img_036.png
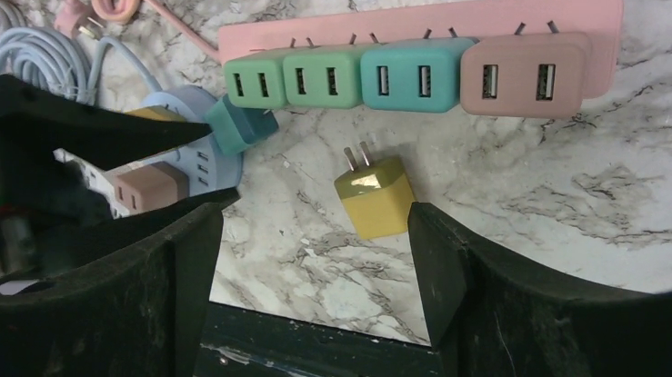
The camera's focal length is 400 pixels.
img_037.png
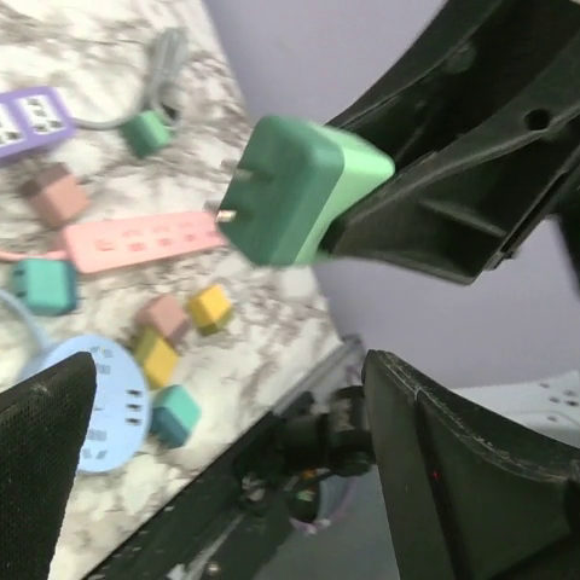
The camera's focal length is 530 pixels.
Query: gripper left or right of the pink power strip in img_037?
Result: Right
